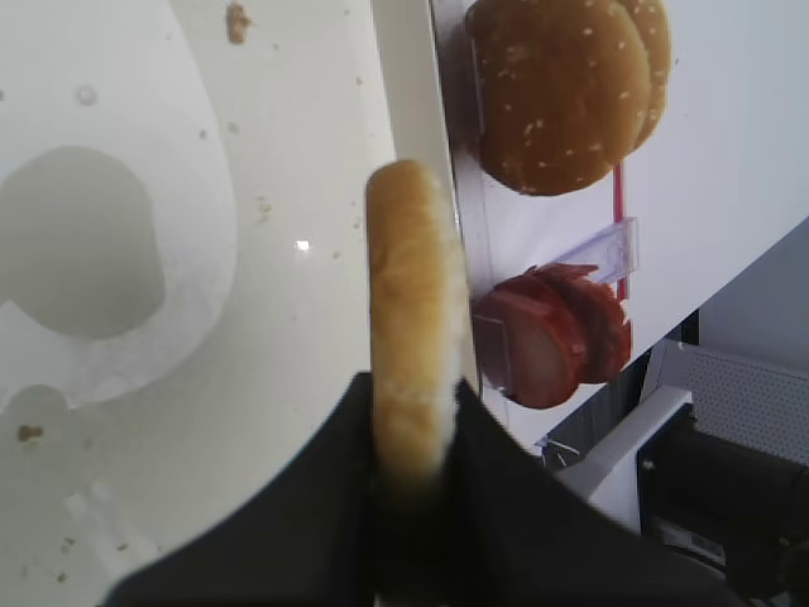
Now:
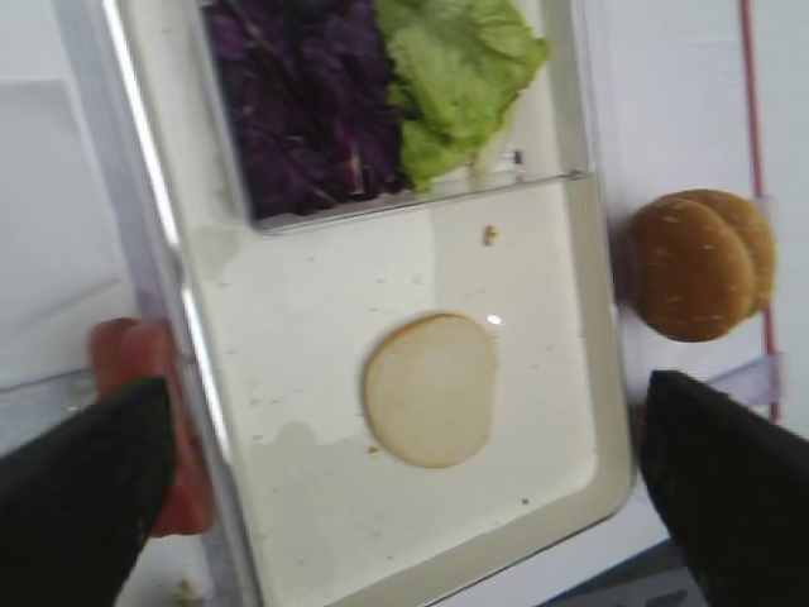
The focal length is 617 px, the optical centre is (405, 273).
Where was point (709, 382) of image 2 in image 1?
[563, 259]
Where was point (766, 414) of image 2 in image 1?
[616, 294]
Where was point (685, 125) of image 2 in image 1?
out of view
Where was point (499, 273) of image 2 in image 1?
[265, 96]
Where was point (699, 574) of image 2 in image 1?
on the gripper
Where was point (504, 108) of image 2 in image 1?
out of view
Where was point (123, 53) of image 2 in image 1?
out of view
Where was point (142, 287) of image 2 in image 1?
out of view
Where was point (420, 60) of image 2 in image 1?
out of view
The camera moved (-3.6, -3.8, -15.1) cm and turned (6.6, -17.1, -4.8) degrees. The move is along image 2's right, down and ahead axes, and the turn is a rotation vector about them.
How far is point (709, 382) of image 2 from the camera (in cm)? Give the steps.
Match in image 1: (563, 259)
Lens distortion: small
With the camera's turn undone = (563, 259) rotated by (-6.6, 17.1, 4.8) degrees = (782, 357)
Parallax in x = 782 − 709 = 73 px
Pixels from centre = 782 − 405 = 377 px
Depth = (focal length × move right − pixels from centre × move ahead) / parallax = (617 × (-3.6) − 377 × (-15.1)) / 73 = (-2221.2 − (-5692.7)) / 73 = 3471.5 / 73 = 47.6 cm
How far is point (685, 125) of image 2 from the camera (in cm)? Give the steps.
Match in image 1: out of view, so can't triangulate
Depth ≈ 44.4 cm
